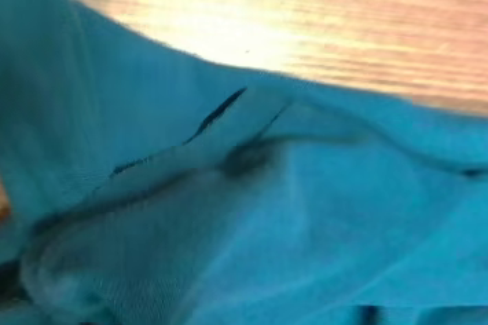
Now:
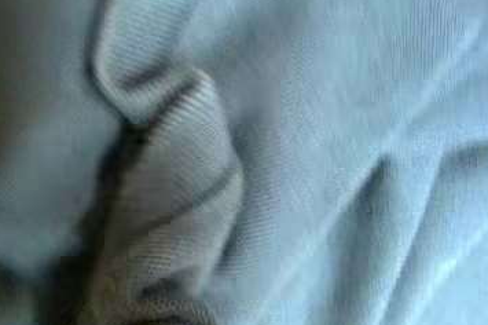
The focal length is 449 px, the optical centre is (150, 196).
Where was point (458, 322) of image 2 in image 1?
out of view
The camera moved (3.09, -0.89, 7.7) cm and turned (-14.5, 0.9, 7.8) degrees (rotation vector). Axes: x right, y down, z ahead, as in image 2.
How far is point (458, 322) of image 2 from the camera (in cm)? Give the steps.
Same point in image 1: out of view, so can't triangulate
Depth ≈ 22.4 cm
